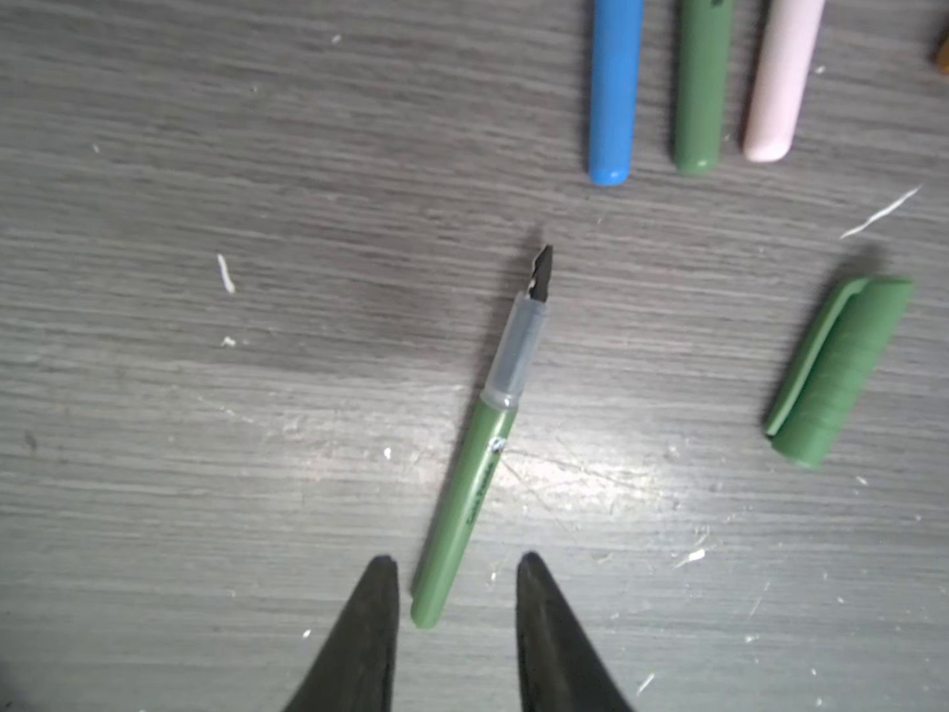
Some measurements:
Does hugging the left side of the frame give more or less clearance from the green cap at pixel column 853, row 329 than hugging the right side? more
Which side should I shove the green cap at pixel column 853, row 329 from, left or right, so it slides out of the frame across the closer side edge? left
